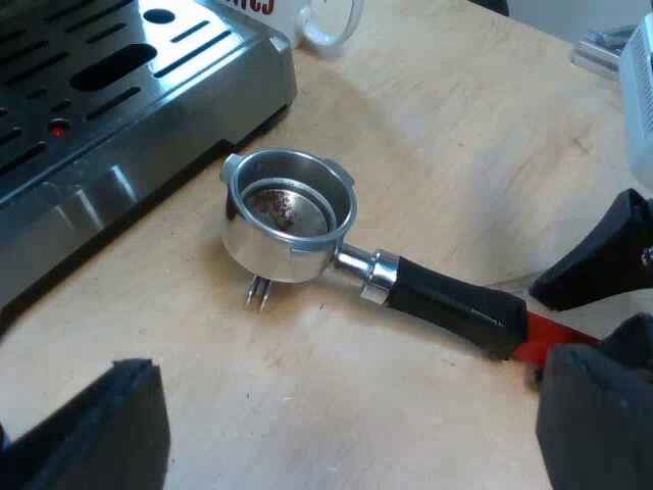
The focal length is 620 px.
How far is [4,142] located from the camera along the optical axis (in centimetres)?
28.4

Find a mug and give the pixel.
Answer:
(275,10)

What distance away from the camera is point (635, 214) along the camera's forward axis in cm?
27.4

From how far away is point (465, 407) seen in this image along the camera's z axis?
296 millimetres

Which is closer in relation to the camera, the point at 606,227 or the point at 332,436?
the point at 332,436

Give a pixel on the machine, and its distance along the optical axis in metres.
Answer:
(111, 111), 0.306 metres

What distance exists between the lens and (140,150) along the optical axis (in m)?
0.304

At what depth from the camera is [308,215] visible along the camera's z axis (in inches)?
11.78

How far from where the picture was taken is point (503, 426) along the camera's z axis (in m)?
0.293

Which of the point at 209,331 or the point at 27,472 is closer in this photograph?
the point at 27,472

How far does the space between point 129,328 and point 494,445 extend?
0.585 ft

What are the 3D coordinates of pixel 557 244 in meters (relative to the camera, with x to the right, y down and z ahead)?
(0.137, -0.010, 0.384)

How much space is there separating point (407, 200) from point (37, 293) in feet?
0.703

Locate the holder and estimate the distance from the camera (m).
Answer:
[292, 213], 0.299 m

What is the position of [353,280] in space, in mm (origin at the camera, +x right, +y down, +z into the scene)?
(9, 10, 303)

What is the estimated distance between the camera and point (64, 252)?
0.281m

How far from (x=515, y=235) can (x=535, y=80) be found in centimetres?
19.1

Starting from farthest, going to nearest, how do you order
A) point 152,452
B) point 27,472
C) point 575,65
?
1. point 575,65
2. point 152,452
3. point 27,472

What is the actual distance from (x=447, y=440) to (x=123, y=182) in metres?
0.195

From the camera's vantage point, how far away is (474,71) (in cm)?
50.3
